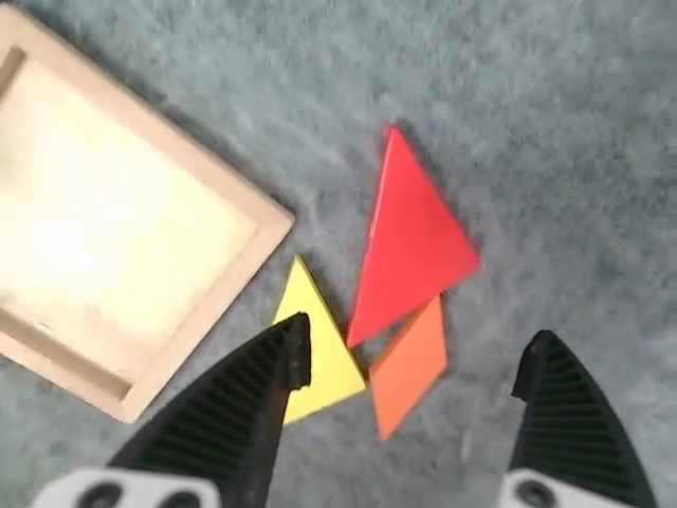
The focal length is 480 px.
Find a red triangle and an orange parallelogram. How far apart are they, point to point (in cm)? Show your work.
Red triangle: at (406, 248), depth ≈ 19.6 cm
Orange parallelogram: at (410, 362), depth ≈ 21.3 cm
Difference across the image ≈ 5.1 cm
Depth difference = 21.3 - 19.6 = 1.7 cm
Total distance = √(difference across the image² + depth difference²) = √(5.1² + 1.7²) = 5.4 cm
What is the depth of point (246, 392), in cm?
9.6
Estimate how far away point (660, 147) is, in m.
0.20
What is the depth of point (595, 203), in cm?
20.2
